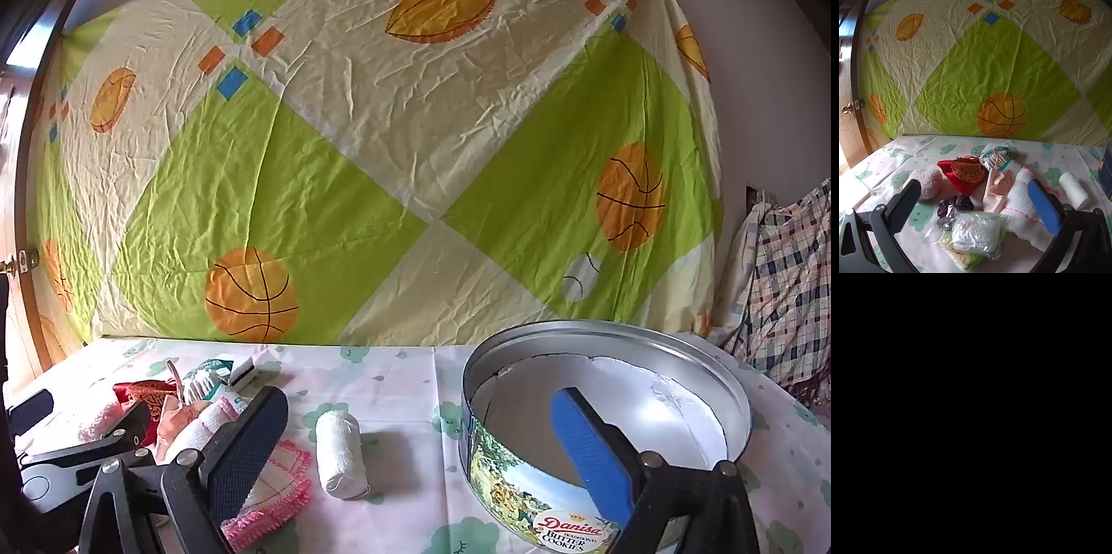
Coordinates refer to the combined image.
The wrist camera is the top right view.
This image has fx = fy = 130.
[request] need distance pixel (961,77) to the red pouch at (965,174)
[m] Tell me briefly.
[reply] Around 0.263 m, point to point.
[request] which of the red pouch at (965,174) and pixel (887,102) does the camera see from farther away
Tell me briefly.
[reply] Pixel (887,102).
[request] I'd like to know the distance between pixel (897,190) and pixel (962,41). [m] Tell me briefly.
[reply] Looks like 0.406 m.
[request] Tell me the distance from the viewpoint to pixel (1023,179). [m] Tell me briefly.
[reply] Somewhere near 0.174 m.
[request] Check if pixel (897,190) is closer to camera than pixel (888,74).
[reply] Yes.
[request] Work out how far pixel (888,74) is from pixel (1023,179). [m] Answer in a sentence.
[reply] They're about 0.571 m apart.
